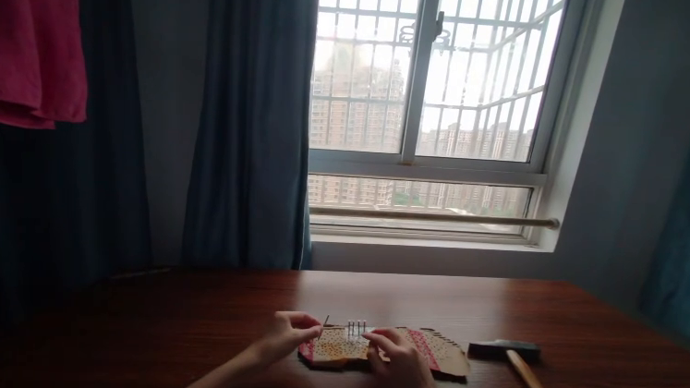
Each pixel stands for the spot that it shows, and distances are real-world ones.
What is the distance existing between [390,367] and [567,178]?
107.6cm

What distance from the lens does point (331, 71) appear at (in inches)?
63.20

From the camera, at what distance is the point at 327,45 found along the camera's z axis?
157.5cm

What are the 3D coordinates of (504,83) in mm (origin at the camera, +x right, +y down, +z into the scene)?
(836, -762, 1470)

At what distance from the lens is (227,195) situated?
846 mm

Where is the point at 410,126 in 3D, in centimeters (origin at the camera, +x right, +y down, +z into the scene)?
(24.3, -33.1, 105.4)

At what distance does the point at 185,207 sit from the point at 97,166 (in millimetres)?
280

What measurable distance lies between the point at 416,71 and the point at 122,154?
0.966 metres

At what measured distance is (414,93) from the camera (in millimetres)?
1001

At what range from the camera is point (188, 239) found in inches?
37.43

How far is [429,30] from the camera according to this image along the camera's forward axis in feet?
3.073

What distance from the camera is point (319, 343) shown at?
19.53 inches

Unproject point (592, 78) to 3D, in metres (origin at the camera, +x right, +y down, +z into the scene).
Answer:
(0.857, -0.529, 0.964)

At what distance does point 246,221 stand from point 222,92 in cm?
47.5

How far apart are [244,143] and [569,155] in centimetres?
114.6

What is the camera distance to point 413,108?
39.82 inches

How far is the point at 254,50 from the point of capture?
73.5 centimetres
